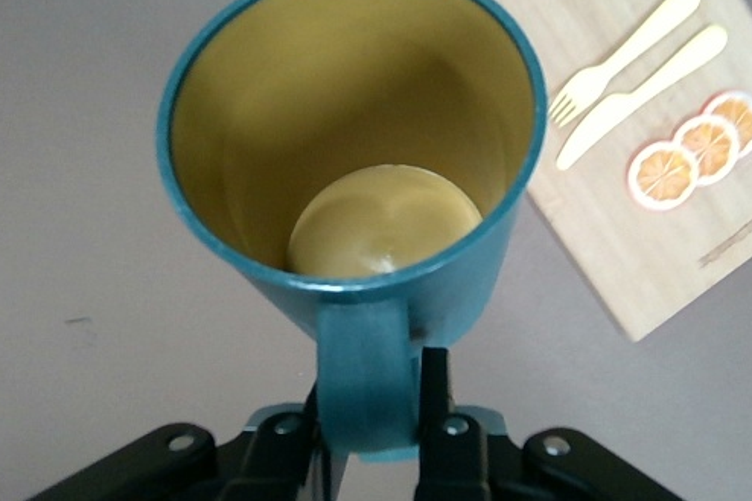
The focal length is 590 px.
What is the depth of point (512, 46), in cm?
13.2
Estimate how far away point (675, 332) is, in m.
0.527
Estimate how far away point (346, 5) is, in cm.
14.9
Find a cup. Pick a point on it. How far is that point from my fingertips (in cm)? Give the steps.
Where the fingertips would meet: at (386, 404), depth ≈ 16.4 cm
Cup: at (346, 69), depth ≈ 16.8 cm
Forward = object depth - fingertip depth = 16.8 - 16.4 = 0.4 cm
Right of the fingertips ≈ -1.2 cm
Down from the fingertips ≈ -9.4 cm
Distance = √(forward² + right² + down²) = √(0.4² + (-1.2)² + (-9.4)²) = 9.5 cm
